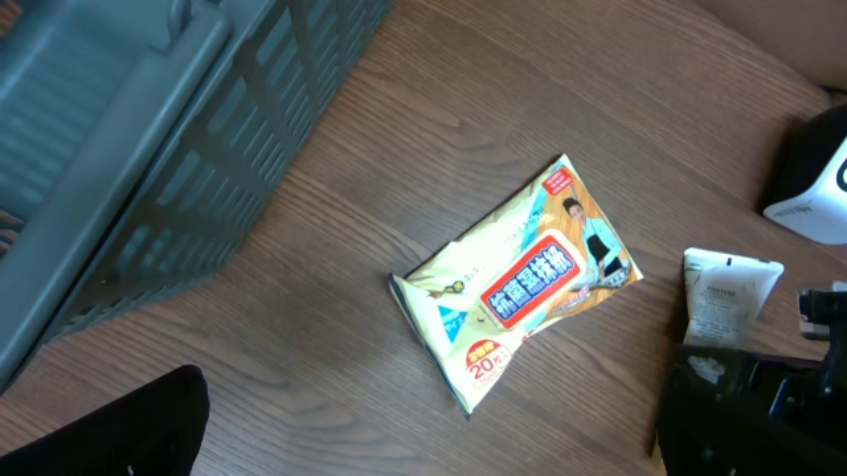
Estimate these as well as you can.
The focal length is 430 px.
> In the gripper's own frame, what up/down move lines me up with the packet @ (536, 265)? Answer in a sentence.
The gripper should go 109 millimetres down.
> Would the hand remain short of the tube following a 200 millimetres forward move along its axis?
Yes
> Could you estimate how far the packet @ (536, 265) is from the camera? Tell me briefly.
368 millimetres.
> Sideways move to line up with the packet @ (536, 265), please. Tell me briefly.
Should be 96 millimetres to the right.
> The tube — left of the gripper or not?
No
